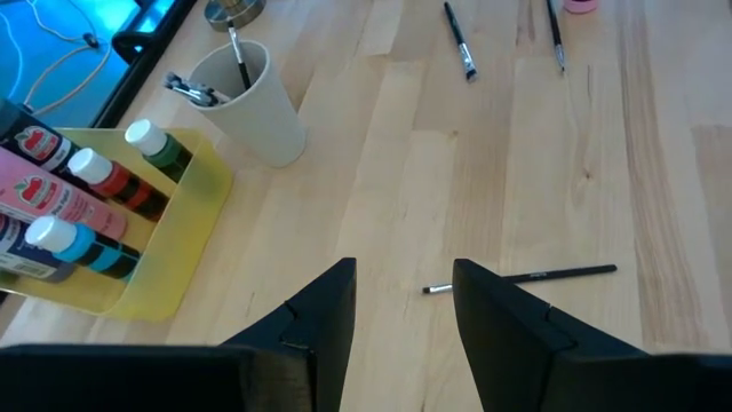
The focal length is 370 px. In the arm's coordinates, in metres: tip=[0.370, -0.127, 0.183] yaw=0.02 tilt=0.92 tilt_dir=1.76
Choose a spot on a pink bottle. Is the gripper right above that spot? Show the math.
Pink bottle: pixel (37, 195)
Where the gripper would land: (441, 370)
Offset right in the image ≈ -0.340 m
Offset up in the image ≈ 0.146 m
Image right, in the arm's axes = (cos(yaw), sin(yaw)) = (cos(0.02), sin(0.02)) = (1.000, 0.020)
Image up, in the arm's axes = (-sin(yaw), cos(yaw)) = (-0.020, 1.000)
Move = offset right × image right + offset up × image up = -0.340 × (1.000, 0.020) + 0.146 × (-0.020, 1.000) = (-0.343, 0.139) m
Target = tip + move = (0.370, -0.127) + (-0.343, 0.139) = (0.027, 0.012) m
Distance to move = √((-0.343)² + 0.139²) = 0.370 m
Lined up (within 0.02 m)? 0.370 ≥ 0.02, so no
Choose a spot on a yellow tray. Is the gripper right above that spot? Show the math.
Yellow tray: pixel (143, 298)
Where the gripper would land: (441, 370)
Offset right in the image ≈ -0.237 m
Offset up in the image ≈ 0.059 m
Image right, in the arm's axes = (cos(yaw), sin(yaw)) = (cos(0.02), sin(0.02)) = (1.000, 0.020)
Image up, in the arm's axes = (-sin(yaw), cos(yaw)) = (-0.020, 1.000)
Move = offset right × image right + offset up × image up = -0.237 × (1.000, 0.020) + 0.059 × (-0.020, 1.000) = (-0.238, 0.054) m
Target = tip + move = (0.370, -0.127) + (-0.238, 0.054) = (0.132, -0.073) m
Distance to move = √((-0.238)² + 0.054²) = 0.244 m
Lined up (within 0.02 m)? 0.244 ≥ 0.02, so no
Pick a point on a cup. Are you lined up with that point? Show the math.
Cup: pixel (255, 119)
Where the gripper would land: (441, 370)
Offset right in the image ≈ -0.136 m
Offset up in the image ≈ 0.199 m
Image right, in the arm's axes = (cos(yaw), sin(yaw)) = (cos(0.02), sin(0.02)) = (1.000, 0.020)
Image up, in the arm's axes = (-sin(yaw), cos(yaw)) = (-0.020, 1.000)
Move = offset right × image right + offset up × image up = -0.136 × (1.000, 0.020) + 0.199 × (-0.020, 1.000) = (-0.140, 0.196) m
Target = tip + move = (0.370, -0.127) + (-0.140, 0.196) = (0.230, 0.069) m
Distance to move = √((-0.140)² + 0.196²) = 0.241 m
Lined up (within 0.02 m)? 0.241 ≥ 0.02, so no
